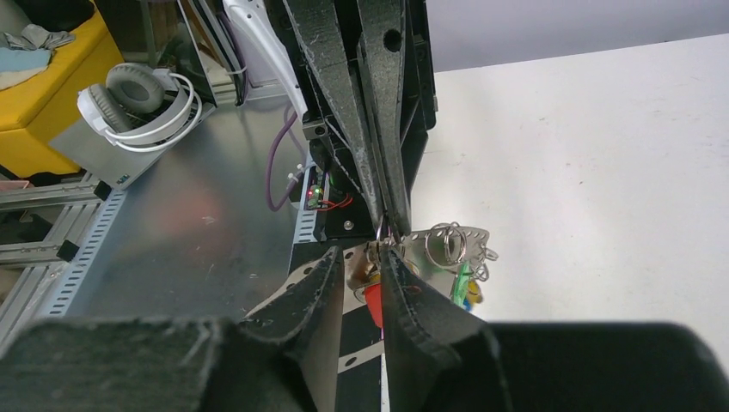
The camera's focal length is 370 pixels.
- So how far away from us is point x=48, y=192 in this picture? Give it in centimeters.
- Somewhere near 66.5 centimetres.
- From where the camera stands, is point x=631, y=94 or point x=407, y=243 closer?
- Pretty sure it's point x=407, y=243.
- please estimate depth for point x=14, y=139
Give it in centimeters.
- Around 178.3 centimetres.
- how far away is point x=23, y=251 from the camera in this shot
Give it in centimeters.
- 59.3 centimetres.
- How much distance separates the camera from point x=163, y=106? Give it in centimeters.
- 75.2 centimetres or so.
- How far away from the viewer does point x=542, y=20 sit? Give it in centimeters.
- Looks like 65.4 centimetres.
